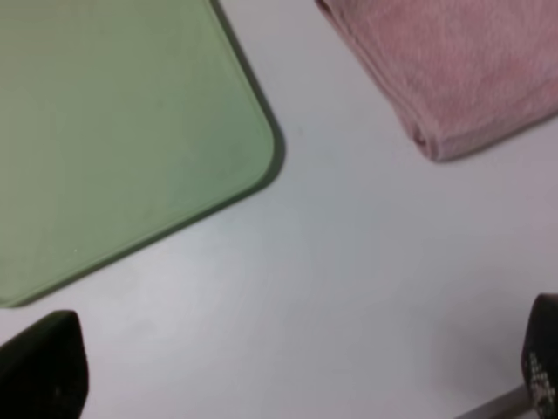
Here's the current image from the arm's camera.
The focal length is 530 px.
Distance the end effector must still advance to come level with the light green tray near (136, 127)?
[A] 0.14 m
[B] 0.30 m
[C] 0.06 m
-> [B] 0.30 m
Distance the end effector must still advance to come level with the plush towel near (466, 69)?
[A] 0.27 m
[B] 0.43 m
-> [A] 0.27 m
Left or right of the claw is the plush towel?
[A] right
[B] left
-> [A] right
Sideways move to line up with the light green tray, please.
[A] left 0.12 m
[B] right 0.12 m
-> [A] left 0.12 m
